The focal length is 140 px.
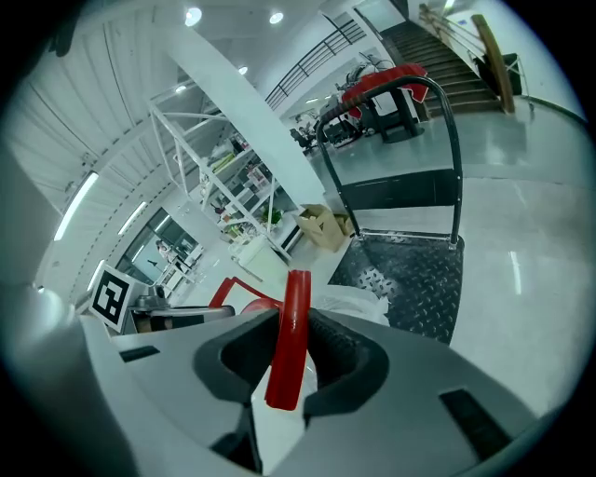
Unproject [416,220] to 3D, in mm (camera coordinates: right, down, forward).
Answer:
(848, -149, 789)

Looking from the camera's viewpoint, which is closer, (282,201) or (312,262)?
(312,262)

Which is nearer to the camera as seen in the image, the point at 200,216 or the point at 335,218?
the point at 335,218

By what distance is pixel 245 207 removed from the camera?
116.1cm

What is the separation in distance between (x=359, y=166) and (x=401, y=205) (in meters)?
1.194

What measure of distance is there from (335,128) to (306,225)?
2517mm

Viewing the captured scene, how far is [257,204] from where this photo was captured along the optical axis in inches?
47.48

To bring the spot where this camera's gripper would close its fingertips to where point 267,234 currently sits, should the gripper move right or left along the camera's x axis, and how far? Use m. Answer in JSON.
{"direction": "left", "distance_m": 0.223}

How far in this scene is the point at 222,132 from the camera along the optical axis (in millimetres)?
1180

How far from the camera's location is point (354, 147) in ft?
6.586

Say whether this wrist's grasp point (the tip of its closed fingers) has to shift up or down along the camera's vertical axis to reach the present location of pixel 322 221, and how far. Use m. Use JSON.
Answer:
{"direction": "up", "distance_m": 0.198}

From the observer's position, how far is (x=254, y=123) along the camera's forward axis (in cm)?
87.6

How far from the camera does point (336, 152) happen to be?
8.067ft

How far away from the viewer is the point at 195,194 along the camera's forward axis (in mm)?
4569

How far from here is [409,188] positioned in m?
0.413

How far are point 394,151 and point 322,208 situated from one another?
109.4 cm

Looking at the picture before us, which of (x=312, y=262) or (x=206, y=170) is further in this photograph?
(x=312, y=262)

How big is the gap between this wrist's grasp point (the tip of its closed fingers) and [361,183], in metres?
0.615

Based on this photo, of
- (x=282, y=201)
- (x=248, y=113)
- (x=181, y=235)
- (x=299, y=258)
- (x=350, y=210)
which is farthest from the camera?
(x=181, y=235)

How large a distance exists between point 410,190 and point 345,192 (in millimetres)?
287

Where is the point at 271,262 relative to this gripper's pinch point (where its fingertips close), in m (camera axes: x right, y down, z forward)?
(-0.192, 0.126, 1.106)

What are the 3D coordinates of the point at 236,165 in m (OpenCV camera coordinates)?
(-0.547, -0.721, 1.178)

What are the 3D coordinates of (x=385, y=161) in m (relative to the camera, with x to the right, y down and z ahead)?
(0.883, -0.780, 1.121)

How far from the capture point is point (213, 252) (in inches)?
163.92

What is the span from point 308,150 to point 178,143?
5526 mm

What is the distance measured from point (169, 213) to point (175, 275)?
7.560 ft

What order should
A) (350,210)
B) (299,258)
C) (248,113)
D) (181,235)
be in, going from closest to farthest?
(350,210)
(248,113)
(299,258)
(181,235)
